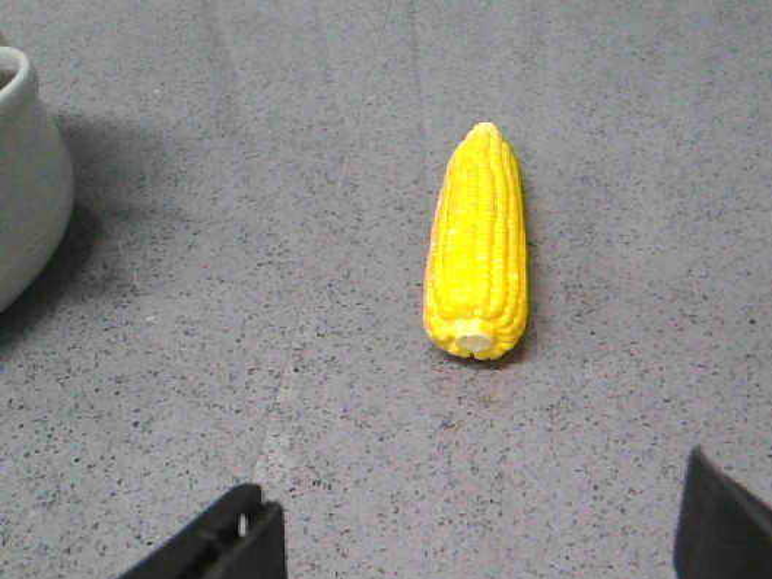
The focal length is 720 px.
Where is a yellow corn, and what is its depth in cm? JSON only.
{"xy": [475, 312], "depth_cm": 33.3}
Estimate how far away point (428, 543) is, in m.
0.297
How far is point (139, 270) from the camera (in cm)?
41.0
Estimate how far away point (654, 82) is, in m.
0.540
